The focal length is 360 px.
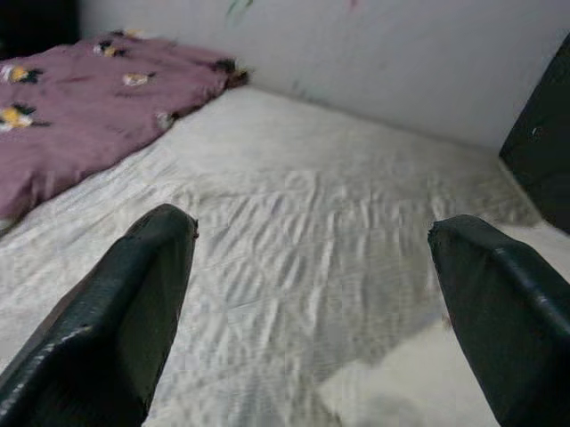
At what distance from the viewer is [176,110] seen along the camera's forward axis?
3.614 ft

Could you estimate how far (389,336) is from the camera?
58.1 cm

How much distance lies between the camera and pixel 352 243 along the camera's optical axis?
0.768 metres

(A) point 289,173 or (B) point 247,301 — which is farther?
(A) point 289,173

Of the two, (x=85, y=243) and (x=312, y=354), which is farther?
(x=85, y=243)

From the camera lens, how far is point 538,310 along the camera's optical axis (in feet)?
0.203

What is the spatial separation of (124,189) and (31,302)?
0.307 meters

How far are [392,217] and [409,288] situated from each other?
0.239 meters

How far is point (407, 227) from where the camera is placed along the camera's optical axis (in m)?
0.863

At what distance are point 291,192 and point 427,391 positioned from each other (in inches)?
22.08

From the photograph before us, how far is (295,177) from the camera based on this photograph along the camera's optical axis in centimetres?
94.8

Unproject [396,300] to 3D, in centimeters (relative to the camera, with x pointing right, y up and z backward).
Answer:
(20.1, -16.3, -65.5)

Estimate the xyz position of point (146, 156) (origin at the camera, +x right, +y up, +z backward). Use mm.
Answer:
(-333, 129, -889)

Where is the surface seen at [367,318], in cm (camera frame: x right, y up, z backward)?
(13.7, -17.9, -60.3)

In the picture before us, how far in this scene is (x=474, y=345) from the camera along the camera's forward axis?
8.2cm

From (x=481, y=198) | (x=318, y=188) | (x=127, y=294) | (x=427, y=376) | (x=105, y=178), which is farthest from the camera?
(x=481, y=198)

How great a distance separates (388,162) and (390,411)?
0.865 meters

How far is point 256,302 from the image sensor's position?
0.582 metres

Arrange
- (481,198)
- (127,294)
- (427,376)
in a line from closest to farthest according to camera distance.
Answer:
1. (127,294)
2. (427,376)
3. (481,198)

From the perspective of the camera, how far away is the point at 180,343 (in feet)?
1.631

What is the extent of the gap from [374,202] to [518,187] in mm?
590

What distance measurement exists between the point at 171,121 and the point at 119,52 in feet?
1.809

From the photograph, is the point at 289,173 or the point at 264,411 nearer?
the point at 264,411
